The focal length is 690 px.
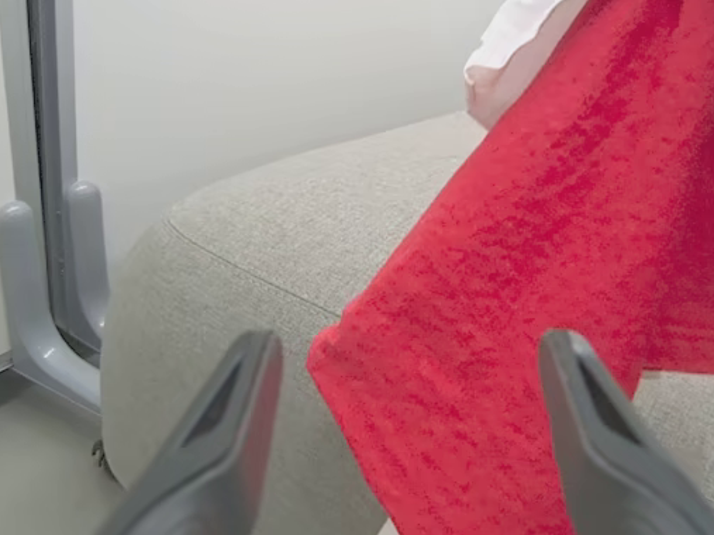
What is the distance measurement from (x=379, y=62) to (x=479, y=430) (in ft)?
3.19

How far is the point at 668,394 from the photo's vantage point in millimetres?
349

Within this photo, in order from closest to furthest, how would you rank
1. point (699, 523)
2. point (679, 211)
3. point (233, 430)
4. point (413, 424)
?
point (699, 523) → point (233, 430) → point (679, 211) → point (413, 424)

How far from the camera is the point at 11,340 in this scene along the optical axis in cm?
74.8

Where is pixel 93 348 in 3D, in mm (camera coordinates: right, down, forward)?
(-298, 94, 810)

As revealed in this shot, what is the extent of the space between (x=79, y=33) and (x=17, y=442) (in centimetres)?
42.4

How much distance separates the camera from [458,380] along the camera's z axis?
25.2 centimetres

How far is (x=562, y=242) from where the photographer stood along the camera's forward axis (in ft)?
0.78

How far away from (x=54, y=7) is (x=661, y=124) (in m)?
0.60

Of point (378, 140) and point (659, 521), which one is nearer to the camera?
point (659, 521)

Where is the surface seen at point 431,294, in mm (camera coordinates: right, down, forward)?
(28, 10, 255)

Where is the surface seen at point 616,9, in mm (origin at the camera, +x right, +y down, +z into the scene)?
(91, -91, 236)

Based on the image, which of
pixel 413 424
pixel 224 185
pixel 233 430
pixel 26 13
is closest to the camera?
pixel 233 430

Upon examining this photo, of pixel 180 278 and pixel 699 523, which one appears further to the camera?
pixel 180 278

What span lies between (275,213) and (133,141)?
0.37 m

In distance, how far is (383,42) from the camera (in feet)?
3.69

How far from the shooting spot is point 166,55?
780 millimetres

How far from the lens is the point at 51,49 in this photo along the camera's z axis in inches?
26.30

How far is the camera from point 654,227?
223 mm

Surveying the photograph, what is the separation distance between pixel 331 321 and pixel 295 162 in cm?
21.8

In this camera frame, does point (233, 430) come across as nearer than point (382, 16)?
Yes

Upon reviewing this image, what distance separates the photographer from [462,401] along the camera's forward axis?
251mm

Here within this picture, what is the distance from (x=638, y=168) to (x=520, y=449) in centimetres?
10.7
